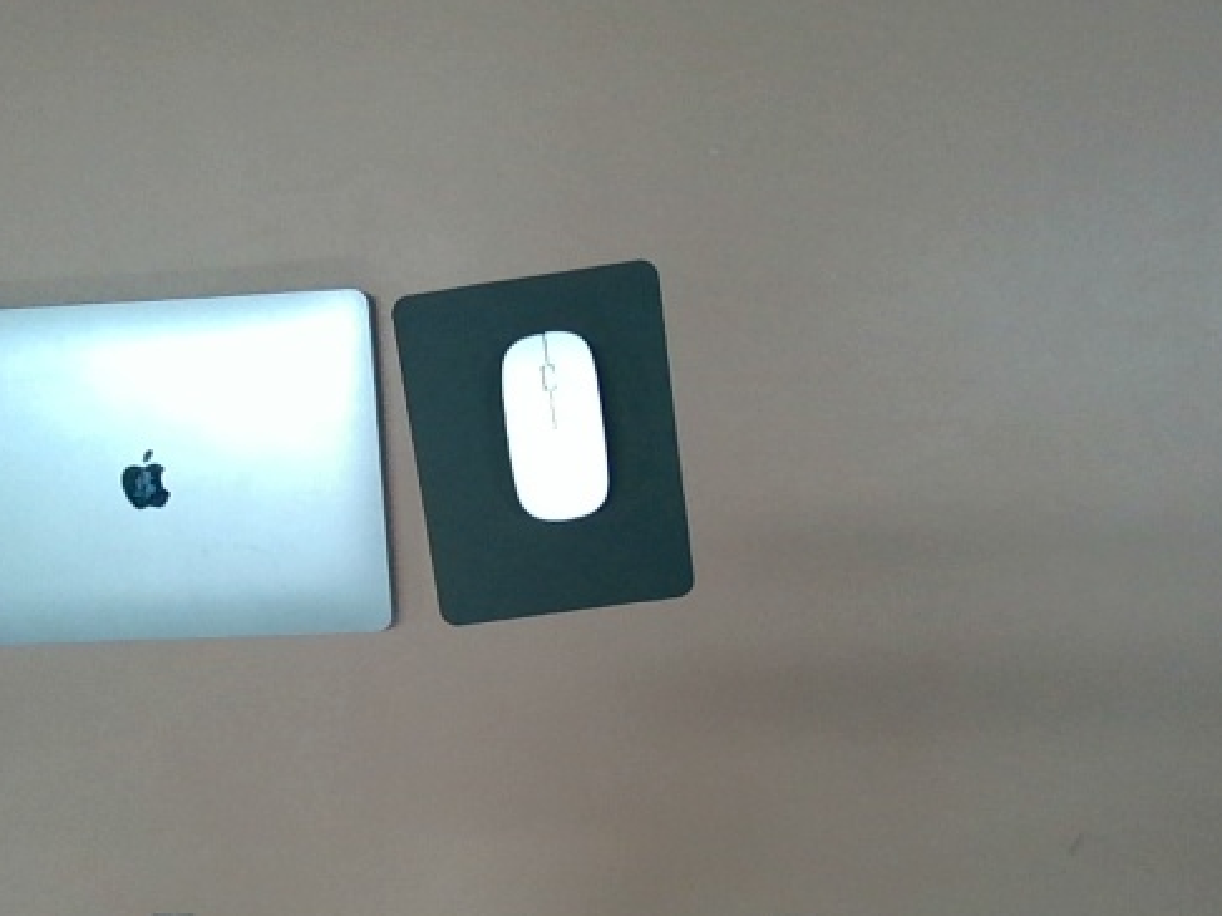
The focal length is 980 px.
False or true: the silver laptop is not smaller than the white mouse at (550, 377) in real life?
true
Pushing the silver laptop in a straight line until it touches the white mouse: which way does the silver laptop travel in the camera's view, right or left?
right
Suppose a drawer is sized exactly for the silver laptop. Could the white mouse go in it?
yes
If you cut the photo in half but wanted to keep the silver laptop, which half would you throw away, left or right?
right
